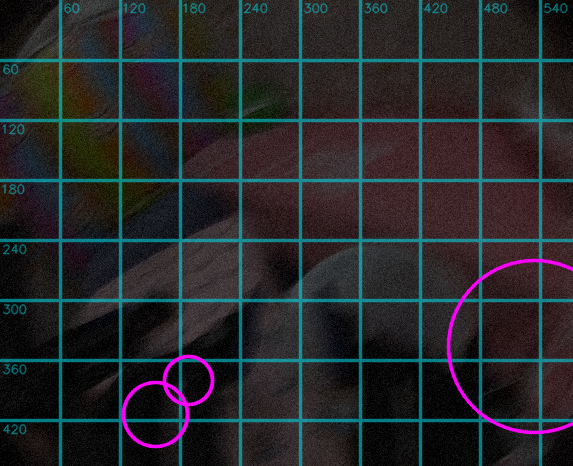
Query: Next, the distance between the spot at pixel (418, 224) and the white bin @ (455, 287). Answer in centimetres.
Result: 11 cm
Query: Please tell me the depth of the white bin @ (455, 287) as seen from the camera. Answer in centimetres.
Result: 22 cm
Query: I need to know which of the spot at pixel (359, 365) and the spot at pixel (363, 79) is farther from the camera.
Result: The spot at pixel (363, 79)
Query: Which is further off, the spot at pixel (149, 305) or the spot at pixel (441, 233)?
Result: The spot at pixel (441, 233)
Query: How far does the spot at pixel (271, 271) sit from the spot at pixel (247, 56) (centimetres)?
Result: 117 cm
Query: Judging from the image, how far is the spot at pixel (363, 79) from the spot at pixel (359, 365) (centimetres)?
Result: 100 cm
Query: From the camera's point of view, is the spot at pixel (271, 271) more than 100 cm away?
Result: No
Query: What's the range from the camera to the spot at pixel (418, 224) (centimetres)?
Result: 29 cm
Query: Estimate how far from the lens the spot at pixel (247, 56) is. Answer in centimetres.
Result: 90 cm
